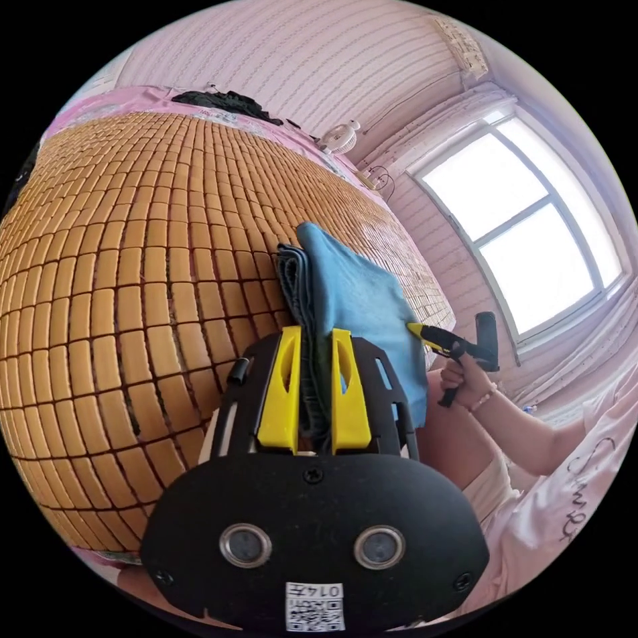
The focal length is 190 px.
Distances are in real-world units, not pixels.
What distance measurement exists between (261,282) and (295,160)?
0.591 m

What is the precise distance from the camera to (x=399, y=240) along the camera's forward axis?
2.922ft

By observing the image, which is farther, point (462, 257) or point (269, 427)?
point (462, 257)

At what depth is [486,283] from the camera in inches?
51.73

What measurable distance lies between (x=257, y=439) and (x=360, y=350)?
0.067 metres

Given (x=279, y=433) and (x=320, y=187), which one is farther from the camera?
(x=320, y=187)

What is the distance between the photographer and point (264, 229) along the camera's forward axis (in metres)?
0.257

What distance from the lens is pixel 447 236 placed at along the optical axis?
1.492 metres

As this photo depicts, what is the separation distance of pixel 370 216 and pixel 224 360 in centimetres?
82.4

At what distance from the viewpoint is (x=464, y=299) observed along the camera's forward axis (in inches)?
57.74

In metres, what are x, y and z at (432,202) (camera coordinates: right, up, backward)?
(1.147, 1.197, -1.519)

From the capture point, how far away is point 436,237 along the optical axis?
61.41 inches

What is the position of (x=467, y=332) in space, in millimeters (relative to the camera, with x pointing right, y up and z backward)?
(1409, -116, -1468)

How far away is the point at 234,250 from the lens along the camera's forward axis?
204mm

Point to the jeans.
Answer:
(352, 299)

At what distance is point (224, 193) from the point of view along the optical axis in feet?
0.786

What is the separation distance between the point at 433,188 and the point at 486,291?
4.023 feet

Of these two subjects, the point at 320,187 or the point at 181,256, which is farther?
the point at 320,187
